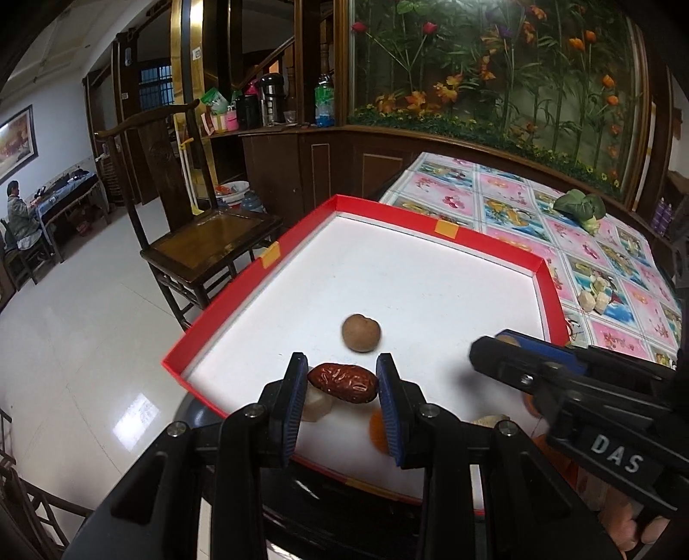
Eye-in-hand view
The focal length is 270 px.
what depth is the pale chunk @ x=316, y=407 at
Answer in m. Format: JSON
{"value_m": 0.132}

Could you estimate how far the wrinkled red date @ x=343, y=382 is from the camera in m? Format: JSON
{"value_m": 0.110}

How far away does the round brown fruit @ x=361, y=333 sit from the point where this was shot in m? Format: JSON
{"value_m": 0.162}

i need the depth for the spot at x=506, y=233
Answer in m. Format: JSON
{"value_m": 0.337}

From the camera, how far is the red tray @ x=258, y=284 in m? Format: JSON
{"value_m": 0.211}

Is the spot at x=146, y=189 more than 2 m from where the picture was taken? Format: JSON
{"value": true}

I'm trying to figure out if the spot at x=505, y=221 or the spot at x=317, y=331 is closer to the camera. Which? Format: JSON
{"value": "spot at x=317, y=331"}

